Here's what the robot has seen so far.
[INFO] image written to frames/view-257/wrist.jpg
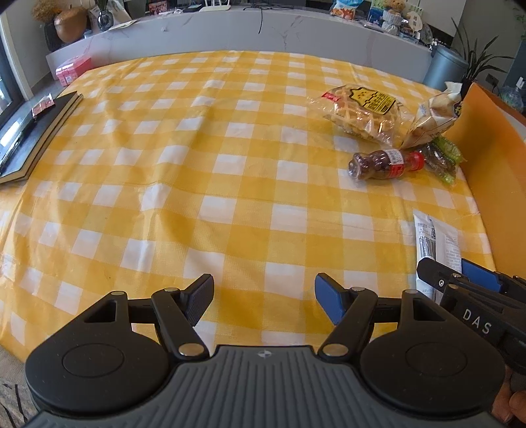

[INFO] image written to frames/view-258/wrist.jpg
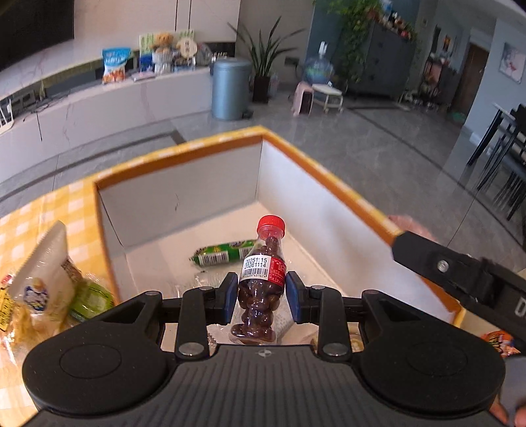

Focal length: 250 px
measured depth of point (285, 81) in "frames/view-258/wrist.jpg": 203.2 centimetres
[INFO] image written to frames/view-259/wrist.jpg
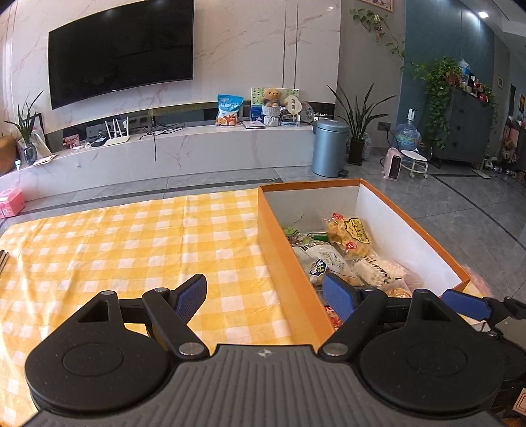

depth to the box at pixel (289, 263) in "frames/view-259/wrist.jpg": 27.3 centimetres
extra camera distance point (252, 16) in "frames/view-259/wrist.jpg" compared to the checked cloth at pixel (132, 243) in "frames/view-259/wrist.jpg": 93.3 centimetres
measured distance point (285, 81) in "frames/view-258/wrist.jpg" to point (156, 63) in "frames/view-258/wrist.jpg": 122.1 centimetres
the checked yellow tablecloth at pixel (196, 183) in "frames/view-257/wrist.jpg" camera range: 22.9 centimetres
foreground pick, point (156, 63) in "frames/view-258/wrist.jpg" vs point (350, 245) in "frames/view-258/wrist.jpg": point (350, 245) in "frames/view-258/wrist.jpg"
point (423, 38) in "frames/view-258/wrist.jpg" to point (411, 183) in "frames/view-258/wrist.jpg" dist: 316.3 centimetres
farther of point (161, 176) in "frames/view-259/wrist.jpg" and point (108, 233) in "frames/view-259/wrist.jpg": point (161, 176) in "frames/view-259/wrist.jpg"
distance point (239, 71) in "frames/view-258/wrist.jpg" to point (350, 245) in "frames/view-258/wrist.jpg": 139.1 centimetres
